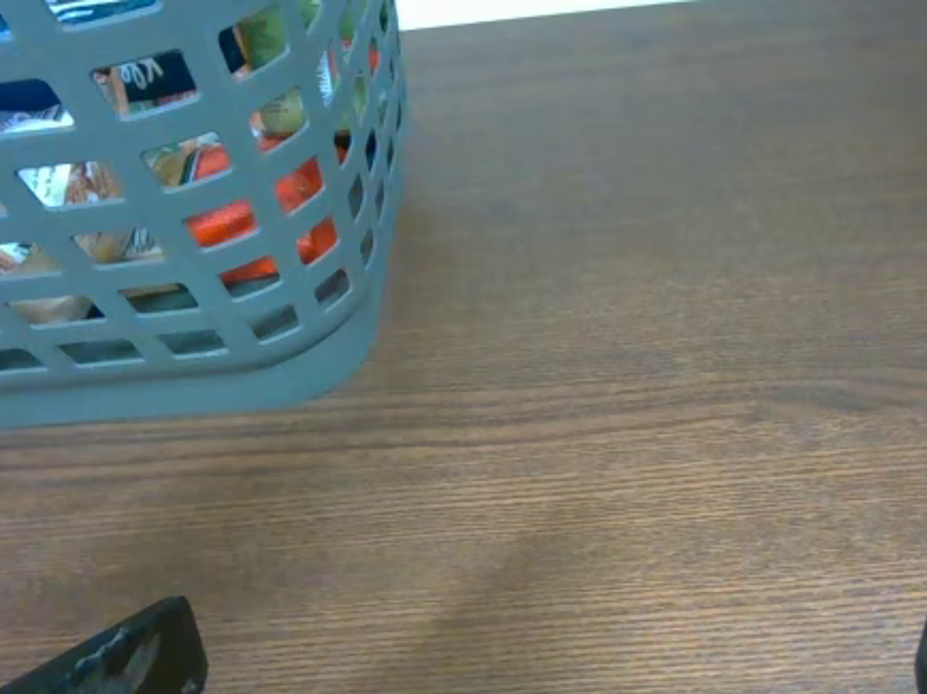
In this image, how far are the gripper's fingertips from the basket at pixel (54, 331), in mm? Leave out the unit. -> 235
